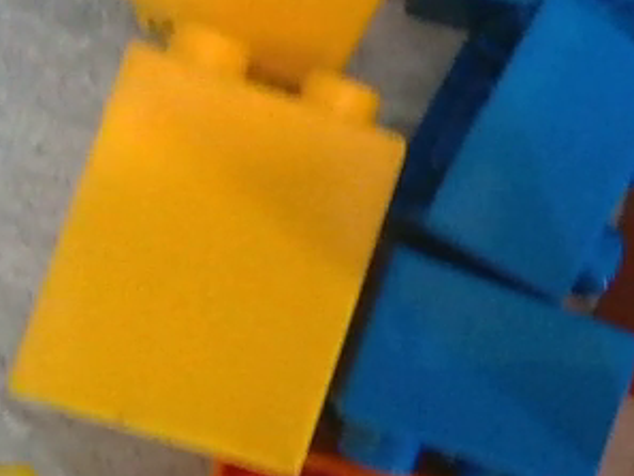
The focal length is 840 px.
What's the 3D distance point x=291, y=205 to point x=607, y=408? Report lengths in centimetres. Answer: They're about 4.3 centimetres apart.
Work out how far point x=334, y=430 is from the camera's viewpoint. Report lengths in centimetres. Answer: About 10.8 centimetres from the camera.
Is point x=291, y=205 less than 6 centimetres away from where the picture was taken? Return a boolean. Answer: false
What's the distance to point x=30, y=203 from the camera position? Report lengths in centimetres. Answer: Roughly 11.6 centimetres from the viewpoint.
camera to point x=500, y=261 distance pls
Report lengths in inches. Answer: Depth: 3.7 inches.
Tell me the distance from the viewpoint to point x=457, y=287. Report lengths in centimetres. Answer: I'd estimate 9.3 centimetres.
